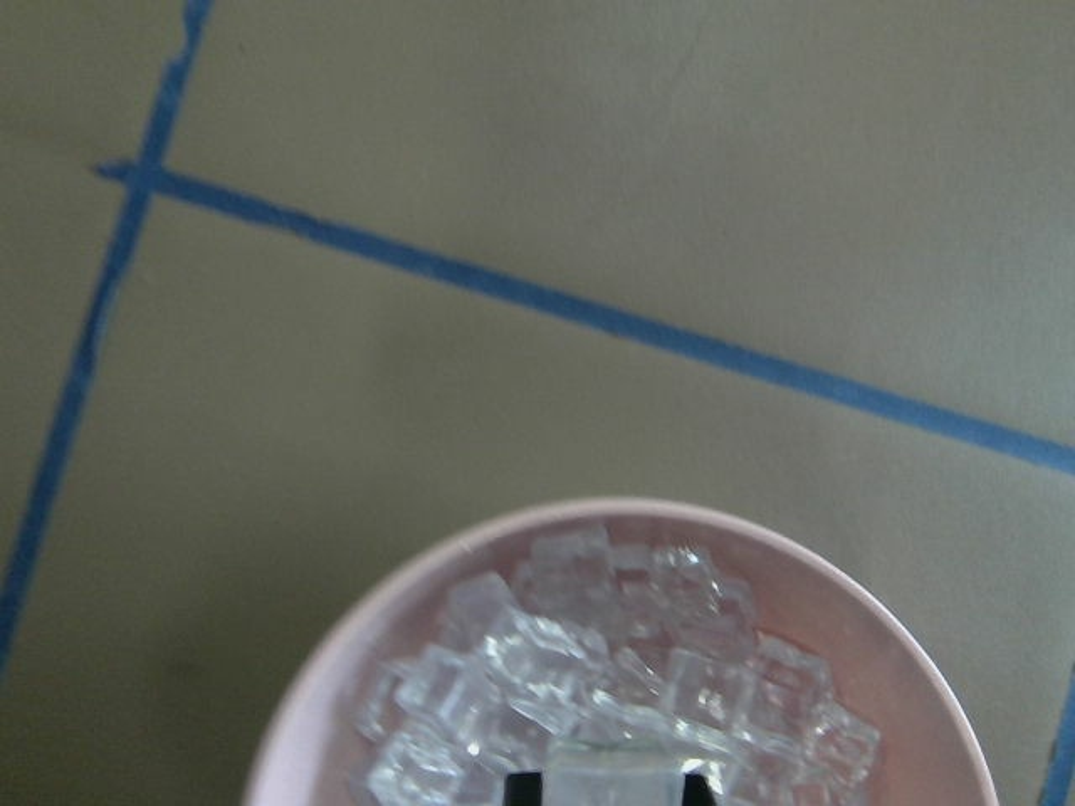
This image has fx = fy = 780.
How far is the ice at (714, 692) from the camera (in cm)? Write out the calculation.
Real size ≈ 2.7 cm
Edge pixels: (667, 679), (747, 702)
Size in the image = √((747 − 667)² + (702 − 679)²) = 83 px
Depth = focal length × real size / size in the image = 780 × 2.7 / 83 = 25.4 cm
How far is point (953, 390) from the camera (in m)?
0.307
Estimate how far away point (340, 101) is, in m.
0.304
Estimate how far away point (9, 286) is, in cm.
29.8
